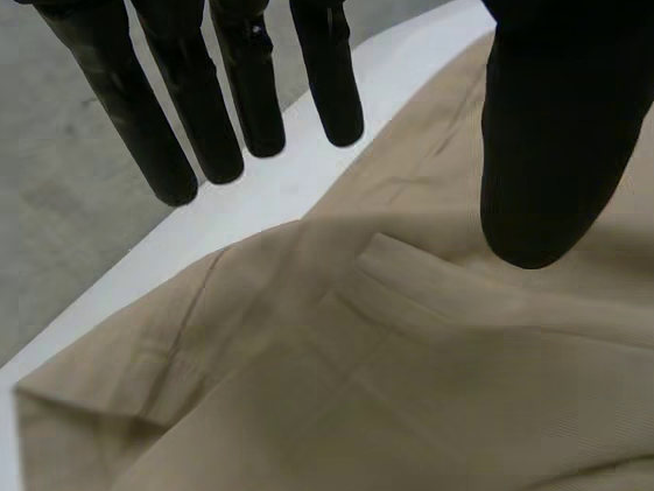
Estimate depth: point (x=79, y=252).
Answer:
52.9 cm
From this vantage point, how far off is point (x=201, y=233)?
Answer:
48.8 cm
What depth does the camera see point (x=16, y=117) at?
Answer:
48.6 cm
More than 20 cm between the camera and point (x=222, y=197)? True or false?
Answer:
true
